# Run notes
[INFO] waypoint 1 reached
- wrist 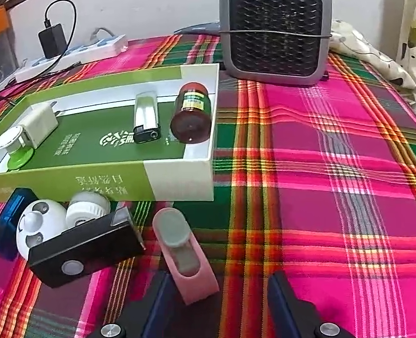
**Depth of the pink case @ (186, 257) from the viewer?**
12.1 centimetres.

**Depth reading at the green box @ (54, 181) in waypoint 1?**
16.1 centimetres.

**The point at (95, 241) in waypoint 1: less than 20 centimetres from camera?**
Yes.

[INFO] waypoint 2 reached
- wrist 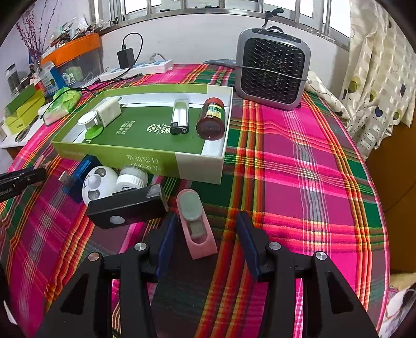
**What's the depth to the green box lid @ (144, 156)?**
13.2 centimetres.

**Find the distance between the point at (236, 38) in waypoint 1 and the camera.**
25.8 centimetres.

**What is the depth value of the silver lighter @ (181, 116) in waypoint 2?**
19.9 centimetres.

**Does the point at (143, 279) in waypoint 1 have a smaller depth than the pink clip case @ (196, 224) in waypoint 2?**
No.

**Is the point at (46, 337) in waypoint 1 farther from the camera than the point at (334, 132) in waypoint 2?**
No.

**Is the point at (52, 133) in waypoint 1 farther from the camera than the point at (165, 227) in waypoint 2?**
Yes.

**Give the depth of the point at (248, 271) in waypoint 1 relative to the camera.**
13.0 centimetres.

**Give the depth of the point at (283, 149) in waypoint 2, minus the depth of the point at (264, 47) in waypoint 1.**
-7.7 centimetres.

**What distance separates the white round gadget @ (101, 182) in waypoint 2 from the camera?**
12.5 centimetres.

